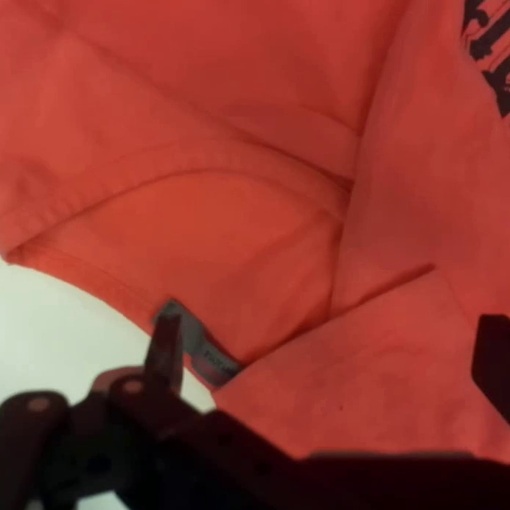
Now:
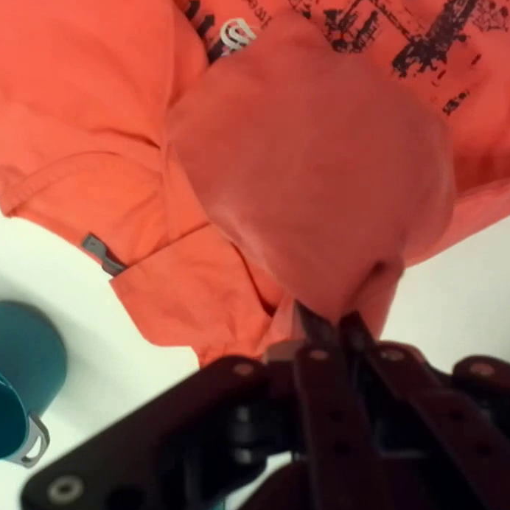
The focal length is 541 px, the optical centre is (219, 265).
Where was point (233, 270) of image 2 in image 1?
[459, 360]
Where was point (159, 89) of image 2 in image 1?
[374, 18]
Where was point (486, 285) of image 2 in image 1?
out of view
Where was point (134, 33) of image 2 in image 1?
out of view
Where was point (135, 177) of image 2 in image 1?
[284, 190]
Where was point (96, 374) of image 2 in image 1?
out of view
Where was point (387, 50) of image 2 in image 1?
out of view
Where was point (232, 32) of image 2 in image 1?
out of view
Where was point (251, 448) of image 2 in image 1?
on the gripper
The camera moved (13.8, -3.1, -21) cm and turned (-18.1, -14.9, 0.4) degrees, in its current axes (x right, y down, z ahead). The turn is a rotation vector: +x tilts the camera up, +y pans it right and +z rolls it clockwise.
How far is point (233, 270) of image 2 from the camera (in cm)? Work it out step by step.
In image 1: (459, 360)
Lens distortion: small
Without the rotation = (459, 360) rotated by (18.1, 14.9, -0.4) degrees = (653, 186)
Parallax in x = 653 - 233 = 420 px
Pixels from centre = 653 - 219 = 434 px
Depth = (focal length * move right - pixels from centre * move ahead) / parallax = (541 * 13.8 - 434 * (-21)) / 420 = (7465.8 - (-9114)) / 420 = 16579.8 / 420 = 39.5 cm
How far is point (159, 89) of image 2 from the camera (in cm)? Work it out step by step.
In image 1: (374, 18)
Lens distortion: small
Without the rotation = (374, 18) rotated by (18.1, 14.9, -0.4) degrees = (608, -297)
Parallax in x = 608 - 159 = 449 px
Pixels from centre = 608 - 219 = 389 px
Depth = (focal length * move right - pixels from centre * move ahead) / parallax = (541 * 13.8 - 389 * (-21)) / 449 = (7465.8 - (-8169)) / 449 = 15634.8 / 449 = 34.8 cm
